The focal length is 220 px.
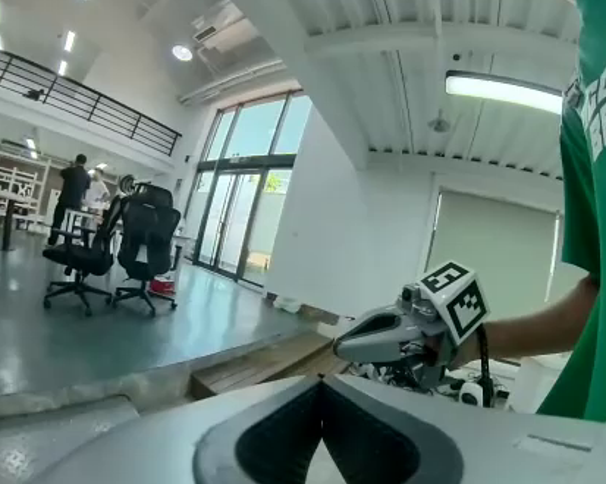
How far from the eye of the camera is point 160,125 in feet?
18.527

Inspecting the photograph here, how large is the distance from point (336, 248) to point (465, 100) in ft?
7.778

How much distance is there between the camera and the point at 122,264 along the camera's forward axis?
5.447ft

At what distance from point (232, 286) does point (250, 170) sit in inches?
99.90

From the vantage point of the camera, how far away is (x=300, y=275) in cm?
343.8

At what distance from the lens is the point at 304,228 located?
3538 millimetres

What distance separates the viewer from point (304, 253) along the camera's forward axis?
11.361 feet

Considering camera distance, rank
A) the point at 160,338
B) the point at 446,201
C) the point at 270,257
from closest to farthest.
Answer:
the point at 160,338 < the point at 446,201 < the point at 270,257

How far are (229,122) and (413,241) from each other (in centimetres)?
550.1

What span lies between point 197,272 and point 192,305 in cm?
230.3

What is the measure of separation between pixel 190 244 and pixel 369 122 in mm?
4840

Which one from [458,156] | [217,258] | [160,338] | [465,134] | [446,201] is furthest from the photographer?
[217,258]

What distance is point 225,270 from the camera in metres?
4.721

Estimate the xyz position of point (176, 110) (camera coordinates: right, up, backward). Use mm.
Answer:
(-3856, 4065, -5966)

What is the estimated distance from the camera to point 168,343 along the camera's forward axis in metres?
1.391

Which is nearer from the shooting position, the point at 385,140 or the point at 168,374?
the point at 168,374

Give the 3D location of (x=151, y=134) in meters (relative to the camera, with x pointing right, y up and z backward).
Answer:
(-4.284, 3.133, -5.499)

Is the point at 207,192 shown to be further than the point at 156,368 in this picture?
Yes

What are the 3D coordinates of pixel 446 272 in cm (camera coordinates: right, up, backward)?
(18.3, -3.5, -24.8)

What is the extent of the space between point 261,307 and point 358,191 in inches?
86.56

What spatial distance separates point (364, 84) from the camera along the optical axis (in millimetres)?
1861

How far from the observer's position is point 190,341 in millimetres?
1537

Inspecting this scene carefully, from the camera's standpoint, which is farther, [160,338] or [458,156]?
[458,156]
